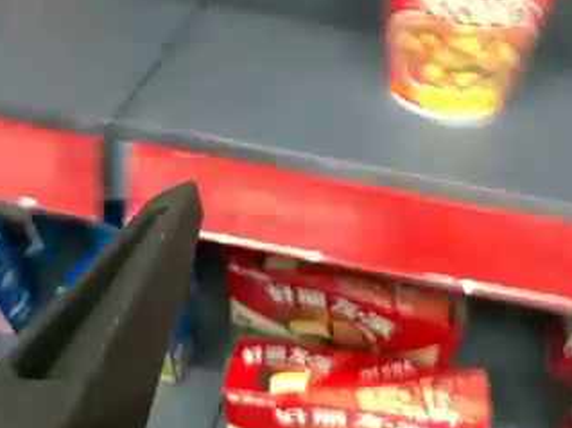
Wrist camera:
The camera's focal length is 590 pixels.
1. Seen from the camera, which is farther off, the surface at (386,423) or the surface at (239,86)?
surface at (386,423)
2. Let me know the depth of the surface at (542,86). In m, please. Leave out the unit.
0.314
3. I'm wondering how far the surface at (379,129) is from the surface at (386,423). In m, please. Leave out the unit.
0.314
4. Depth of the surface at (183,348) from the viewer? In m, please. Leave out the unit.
0.615
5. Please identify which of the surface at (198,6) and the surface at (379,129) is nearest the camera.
surface at (379,129)
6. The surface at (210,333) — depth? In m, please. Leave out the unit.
0.646
